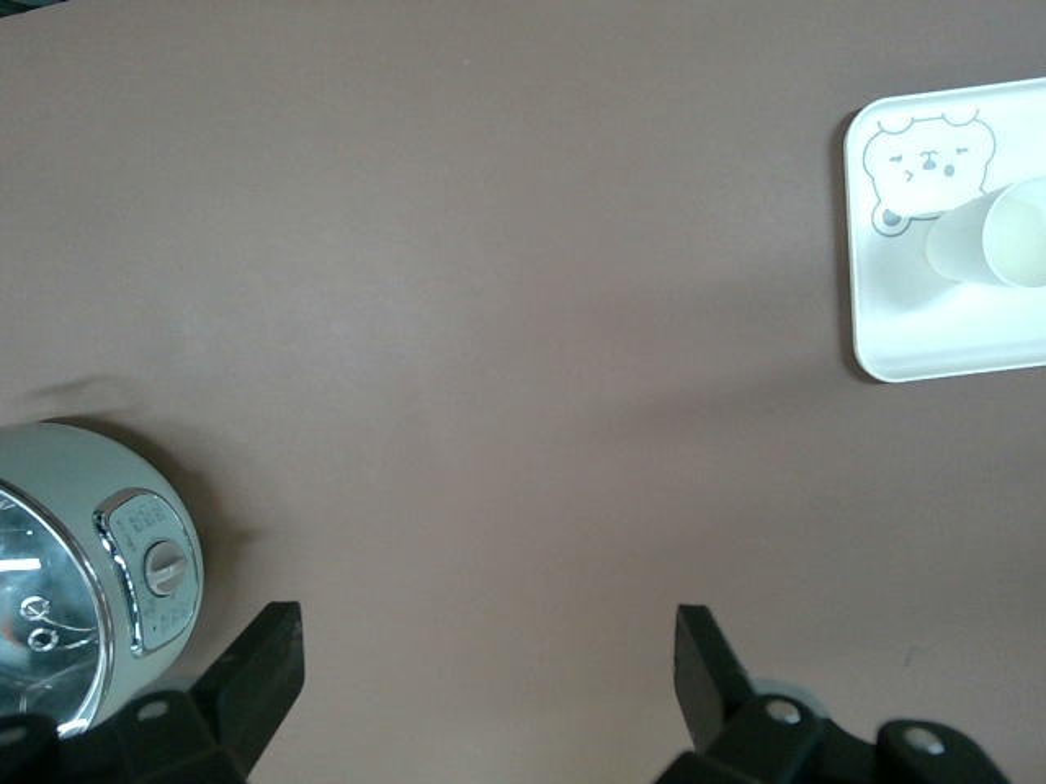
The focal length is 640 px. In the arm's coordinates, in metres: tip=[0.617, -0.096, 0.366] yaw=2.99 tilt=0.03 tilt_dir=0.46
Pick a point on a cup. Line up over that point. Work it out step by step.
Cup: at (989, 245)
Spot straight below the gripper: (526, 427)
Error right in the image ≈ 0.319 m
Error up in the image ≈ 0.132 m
Image right, in the arm's axes = (cos(yaw), sin(yaw)) = (cos(2.99), sin(2.99)) = (-0.989, 0.151)
Image up, in the arm's axes = (-sin(yaw), cos(yaw)) = (-0.151, -0.989)
Move = error right × image right + error up × image up = 0.319 × (-0.989, 0.151) + 0.132 × (-0.151, -0.989) = (-0.335, -0.082) m
Target = tip + move = (0.617, -0.096) + (-0.335, -0.082) = (0.282, -0.178) m
Length of the move = √((-0.335)² + (-0.082)²) = 0.345 m
Already lined up (within 0.02 m)? 0.345 ≥ 0.02, so no
